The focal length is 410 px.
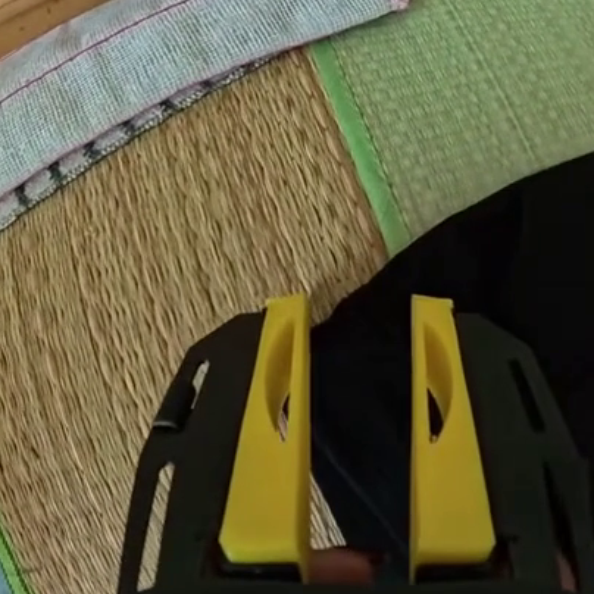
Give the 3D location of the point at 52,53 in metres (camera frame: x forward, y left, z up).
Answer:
(0.244, 0.181, 0.173)

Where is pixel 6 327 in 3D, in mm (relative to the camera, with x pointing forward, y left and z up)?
(237, 191, -17)

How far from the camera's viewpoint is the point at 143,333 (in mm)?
234

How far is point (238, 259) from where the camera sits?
238 mm

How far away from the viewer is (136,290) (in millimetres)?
238

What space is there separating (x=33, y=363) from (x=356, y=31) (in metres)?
0.31

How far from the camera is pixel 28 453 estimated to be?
223 mm

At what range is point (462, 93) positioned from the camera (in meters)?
0.25

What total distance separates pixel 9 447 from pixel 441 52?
0.40 metres

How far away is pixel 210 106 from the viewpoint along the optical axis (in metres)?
0.25

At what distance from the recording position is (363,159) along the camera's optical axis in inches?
9.58

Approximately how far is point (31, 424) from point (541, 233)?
34.4 cm

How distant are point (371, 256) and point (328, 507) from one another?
0.475ft

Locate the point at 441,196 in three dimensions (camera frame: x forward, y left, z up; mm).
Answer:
(238, -87, 63)

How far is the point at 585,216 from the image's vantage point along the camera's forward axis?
228 mm

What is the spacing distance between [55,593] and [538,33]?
1.777ft

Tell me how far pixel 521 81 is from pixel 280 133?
180mm

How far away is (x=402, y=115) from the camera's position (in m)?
0.25
